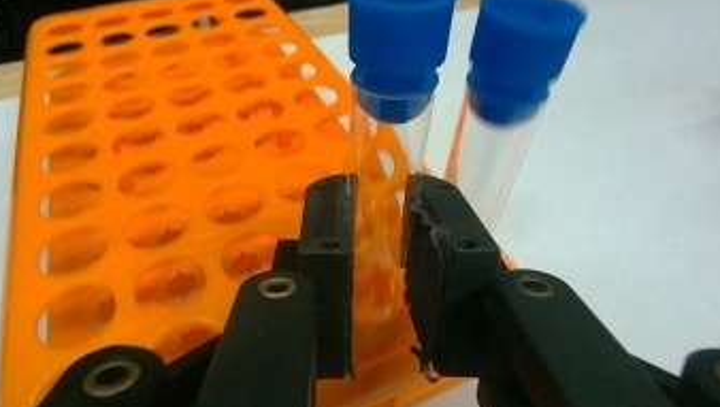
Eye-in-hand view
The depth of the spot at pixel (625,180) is 0.22 m.
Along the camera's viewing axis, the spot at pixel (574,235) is 0.20 m out.
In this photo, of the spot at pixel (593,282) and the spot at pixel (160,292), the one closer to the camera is the spot at pixel (160,292).
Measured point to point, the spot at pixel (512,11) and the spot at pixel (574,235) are 0.15 m apart.
